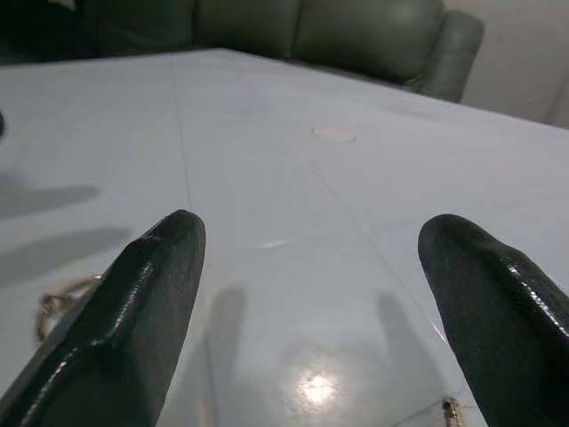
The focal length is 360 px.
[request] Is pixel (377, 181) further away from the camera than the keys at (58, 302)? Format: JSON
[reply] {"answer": true}
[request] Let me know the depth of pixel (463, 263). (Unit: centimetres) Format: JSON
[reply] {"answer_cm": 8.0}
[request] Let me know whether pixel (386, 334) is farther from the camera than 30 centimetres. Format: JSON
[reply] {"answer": false}
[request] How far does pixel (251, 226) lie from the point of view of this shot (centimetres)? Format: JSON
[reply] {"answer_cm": 22.7}
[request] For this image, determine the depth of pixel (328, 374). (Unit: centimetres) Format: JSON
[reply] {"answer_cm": 14.7}
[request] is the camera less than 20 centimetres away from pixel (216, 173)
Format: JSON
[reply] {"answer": false}
